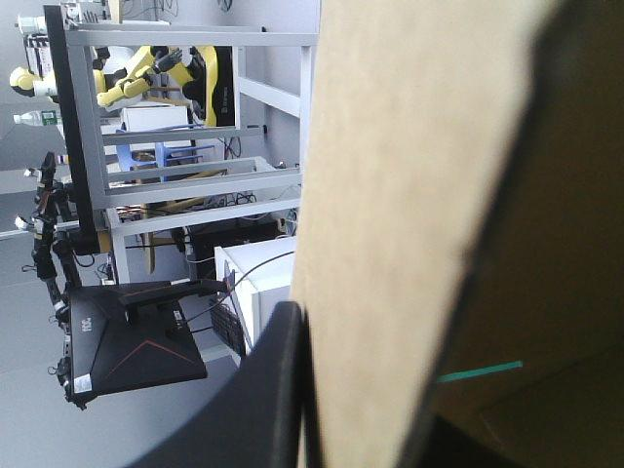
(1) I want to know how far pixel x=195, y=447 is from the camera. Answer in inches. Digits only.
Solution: 2.5
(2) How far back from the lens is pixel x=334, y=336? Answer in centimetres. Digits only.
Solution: 8.4
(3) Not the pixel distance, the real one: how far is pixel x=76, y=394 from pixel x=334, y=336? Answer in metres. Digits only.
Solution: 1.456
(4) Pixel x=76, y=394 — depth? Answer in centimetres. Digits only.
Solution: 131.0
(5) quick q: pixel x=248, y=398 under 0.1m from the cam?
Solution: yep
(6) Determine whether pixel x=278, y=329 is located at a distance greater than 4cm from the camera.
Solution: yep
